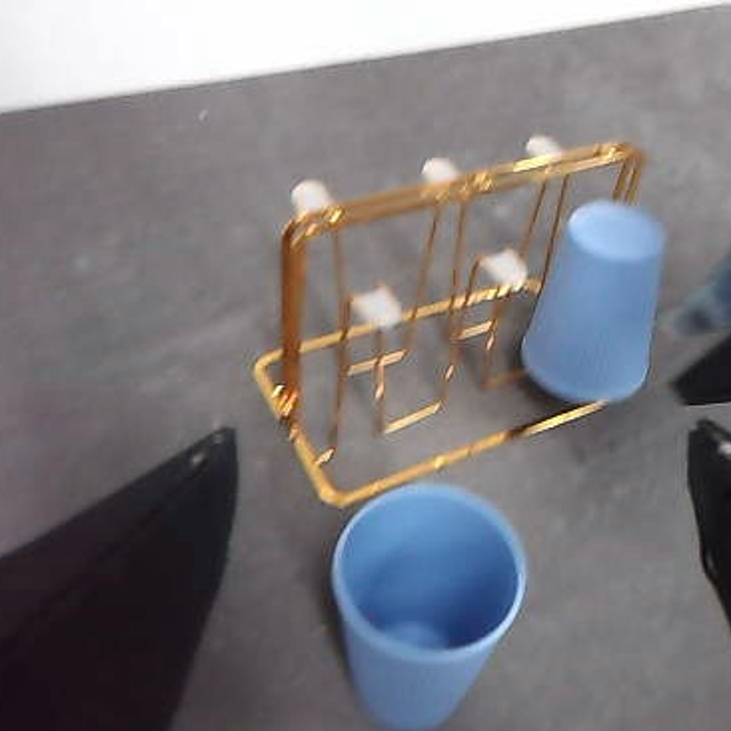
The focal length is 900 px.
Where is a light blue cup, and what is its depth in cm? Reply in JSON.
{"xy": [430, 560], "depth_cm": 44.8}
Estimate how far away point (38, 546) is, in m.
0.095
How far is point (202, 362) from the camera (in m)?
0.608
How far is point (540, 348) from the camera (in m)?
0.579
